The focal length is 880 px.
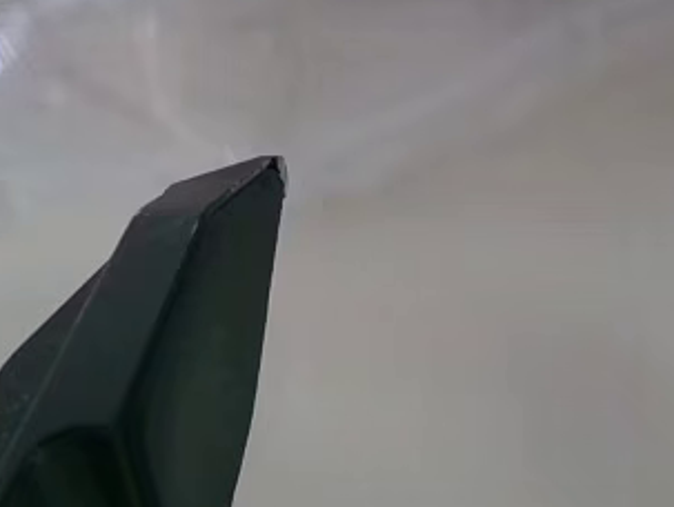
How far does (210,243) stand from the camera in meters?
0.08

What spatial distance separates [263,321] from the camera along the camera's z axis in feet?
0.32

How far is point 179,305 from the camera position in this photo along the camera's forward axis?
0.234ft

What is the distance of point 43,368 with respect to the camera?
6.9 cm

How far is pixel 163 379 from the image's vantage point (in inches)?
2.71

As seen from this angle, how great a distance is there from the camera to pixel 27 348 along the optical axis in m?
0.07

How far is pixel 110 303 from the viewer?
72 millimetres

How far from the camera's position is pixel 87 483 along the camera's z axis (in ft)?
0.22

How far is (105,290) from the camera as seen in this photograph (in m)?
0.07
